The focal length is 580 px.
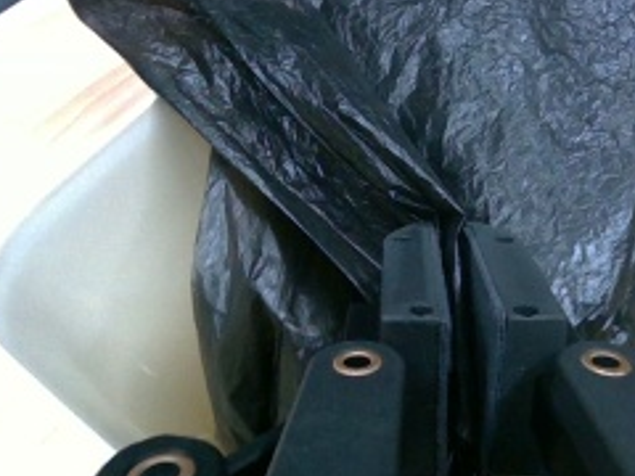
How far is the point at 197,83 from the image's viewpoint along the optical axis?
0.140 metres

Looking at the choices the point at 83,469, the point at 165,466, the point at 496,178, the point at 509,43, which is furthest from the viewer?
the point at 83,469

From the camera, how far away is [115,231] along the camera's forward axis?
0.146m

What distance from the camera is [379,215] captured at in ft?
0.383

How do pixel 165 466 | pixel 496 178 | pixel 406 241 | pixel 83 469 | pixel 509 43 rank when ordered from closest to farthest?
pixel 165 466 < pixel 406 241 < pixel 496 178 < pixel 509 43 < pixel 83 469

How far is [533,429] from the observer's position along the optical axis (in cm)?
7.4

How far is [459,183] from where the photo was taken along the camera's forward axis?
12.1 cm

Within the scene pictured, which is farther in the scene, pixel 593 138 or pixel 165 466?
pixel 593 138

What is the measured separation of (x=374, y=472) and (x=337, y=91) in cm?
9.2

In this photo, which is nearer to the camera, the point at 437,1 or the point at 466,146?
the point at 466,146

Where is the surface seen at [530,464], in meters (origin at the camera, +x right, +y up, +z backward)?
(0.030, -0.032, -0.077)

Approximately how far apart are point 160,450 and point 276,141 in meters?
0.079

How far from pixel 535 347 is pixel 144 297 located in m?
0.113

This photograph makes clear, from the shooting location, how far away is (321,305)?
0.386 feet

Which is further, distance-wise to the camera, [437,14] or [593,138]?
[437,14]

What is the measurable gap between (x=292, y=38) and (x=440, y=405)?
0.334 ft

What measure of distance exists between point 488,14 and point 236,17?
2.55 inches

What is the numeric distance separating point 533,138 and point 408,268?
2.18 inches

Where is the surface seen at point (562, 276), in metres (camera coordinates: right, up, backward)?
(0.046, -0.007, -0.103)

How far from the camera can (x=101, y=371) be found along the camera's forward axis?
0.150 metres

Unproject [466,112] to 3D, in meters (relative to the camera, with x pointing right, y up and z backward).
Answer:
(0.035, 0.029, -0.131)

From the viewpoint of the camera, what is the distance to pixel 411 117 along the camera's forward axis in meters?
0.135

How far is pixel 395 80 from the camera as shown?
14.3 centimetres
